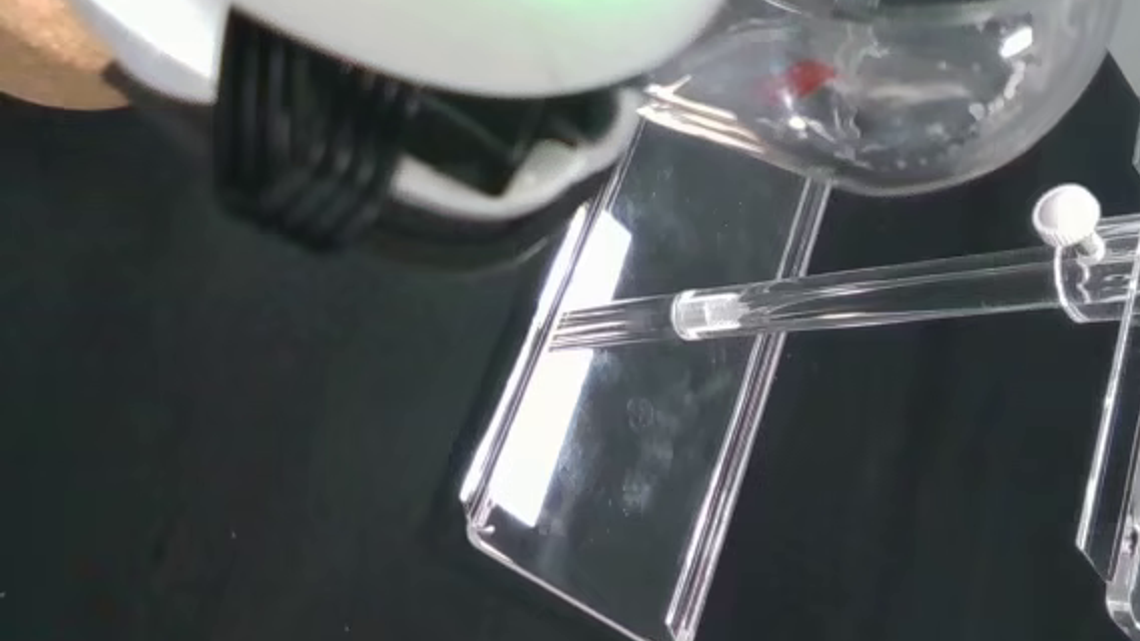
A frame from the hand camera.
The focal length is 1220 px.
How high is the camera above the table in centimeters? The camera is at 26.9 centimetres.
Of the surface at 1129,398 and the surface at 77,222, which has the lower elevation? It's the surface at 77,222.
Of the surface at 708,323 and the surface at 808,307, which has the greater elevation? The surface at 808,307 is higher.
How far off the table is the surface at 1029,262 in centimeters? It's 13.1 centimetres up.
